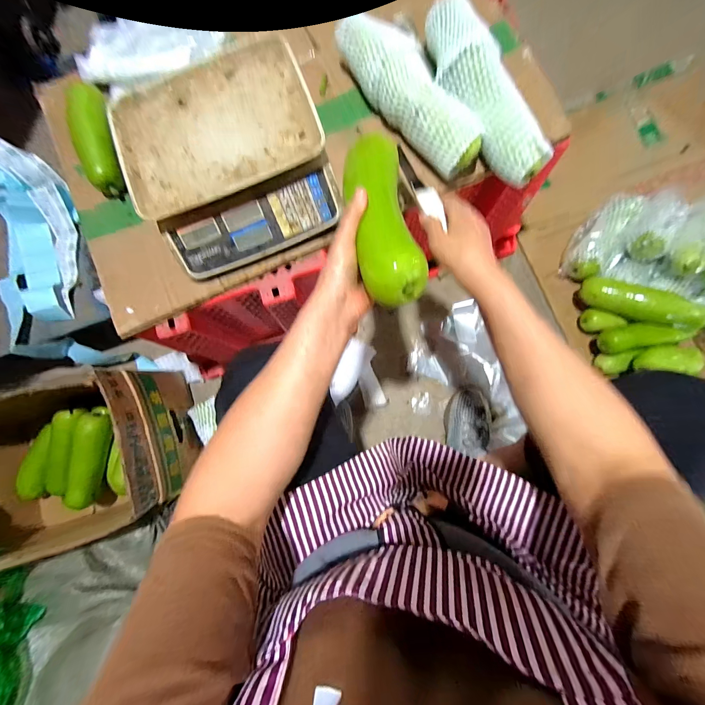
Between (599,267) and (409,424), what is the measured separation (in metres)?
0.543

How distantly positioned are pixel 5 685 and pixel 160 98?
94.2 centimetres

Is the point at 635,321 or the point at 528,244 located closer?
the point at 635,321

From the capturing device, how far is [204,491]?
11.53 inches

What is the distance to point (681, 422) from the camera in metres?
0.372

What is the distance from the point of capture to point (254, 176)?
439 mm

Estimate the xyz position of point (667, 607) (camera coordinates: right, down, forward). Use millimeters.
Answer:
(187, 151, 190)

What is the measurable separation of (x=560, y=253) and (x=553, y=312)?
5.81 inches

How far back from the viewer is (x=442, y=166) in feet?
1.573

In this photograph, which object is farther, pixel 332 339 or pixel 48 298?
pixel 48 298

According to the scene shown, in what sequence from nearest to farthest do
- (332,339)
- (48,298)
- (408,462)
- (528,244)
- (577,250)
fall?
(332,339)
(408,462)
(48,298)
(577,250)
(528,244)

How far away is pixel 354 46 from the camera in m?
0.485

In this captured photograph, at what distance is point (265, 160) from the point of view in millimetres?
442

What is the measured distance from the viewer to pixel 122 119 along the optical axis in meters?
0.462

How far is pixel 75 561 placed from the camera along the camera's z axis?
0.602m

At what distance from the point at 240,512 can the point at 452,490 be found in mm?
298

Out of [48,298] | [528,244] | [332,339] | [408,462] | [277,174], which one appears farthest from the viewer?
[528,244]

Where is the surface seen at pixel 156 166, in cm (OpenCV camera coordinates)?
(-27.9, -26.4, 45.5)

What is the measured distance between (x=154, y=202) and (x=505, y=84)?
0.524 metres

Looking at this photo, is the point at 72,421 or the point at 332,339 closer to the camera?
the point at 332,339

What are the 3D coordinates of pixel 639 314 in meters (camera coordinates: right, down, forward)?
(0.581, -0.077, 0.647)

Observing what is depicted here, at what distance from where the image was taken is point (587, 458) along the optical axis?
11.56 inches

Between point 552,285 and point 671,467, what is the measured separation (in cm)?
62.8
